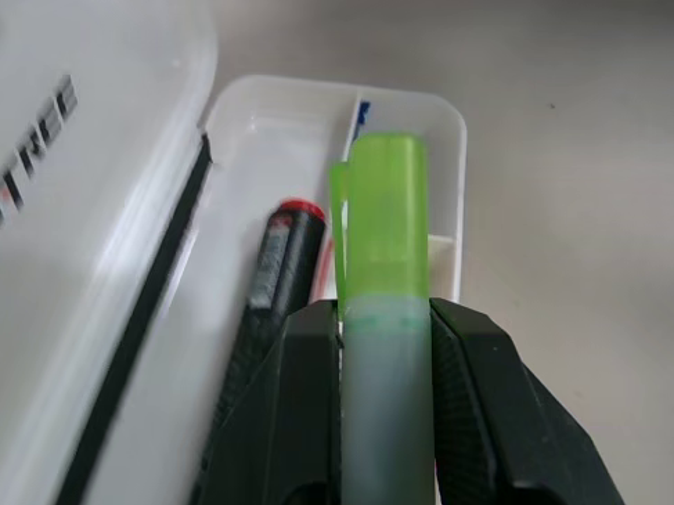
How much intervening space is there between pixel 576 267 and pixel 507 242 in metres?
0.022

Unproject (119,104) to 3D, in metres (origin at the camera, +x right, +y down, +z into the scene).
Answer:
(-0.057, -0.039, 0.144)

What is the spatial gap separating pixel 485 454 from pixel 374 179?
0.053m

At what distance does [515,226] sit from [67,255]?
0.130 m

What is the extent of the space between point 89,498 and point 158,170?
9.2 centimetres

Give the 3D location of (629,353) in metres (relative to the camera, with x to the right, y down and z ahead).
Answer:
(0.082, 0.028, 0.150)

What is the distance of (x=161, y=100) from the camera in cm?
16.6

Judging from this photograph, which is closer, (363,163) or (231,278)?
(363,163)

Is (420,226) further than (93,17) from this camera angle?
No

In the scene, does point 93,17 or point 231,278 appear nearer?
point 93,17

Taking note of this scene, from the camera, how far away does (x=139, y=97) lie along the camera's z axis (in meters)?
0.153

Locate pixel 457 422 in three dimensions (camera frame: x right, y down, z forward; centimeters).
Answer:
(1.6, 2.3, 7.1)

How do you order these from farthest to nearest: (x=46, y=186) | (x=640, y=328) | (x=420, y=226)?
1. (x=640, y=328)
2. (x=46, y=186)
3. (x=420, y=226)

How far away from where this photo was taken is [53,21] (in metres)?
0.112

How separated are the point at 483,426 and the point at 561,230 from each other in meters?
0.126

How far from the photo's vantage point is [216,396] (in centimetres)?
14.5

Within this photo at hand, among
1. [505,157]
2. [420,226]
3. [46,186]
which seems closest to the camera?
[420,226]

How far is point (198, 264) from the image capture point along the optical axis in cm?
16.8

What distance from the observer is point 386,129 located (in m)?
0.193

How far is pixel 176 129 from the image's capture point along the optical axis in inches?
6.86

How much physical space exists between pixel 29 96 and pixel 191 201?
7.1cm

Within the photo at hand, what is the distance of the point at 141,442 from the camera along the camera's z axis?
0.454ft

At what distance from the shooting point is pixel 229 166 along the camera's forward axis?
0.619 ft
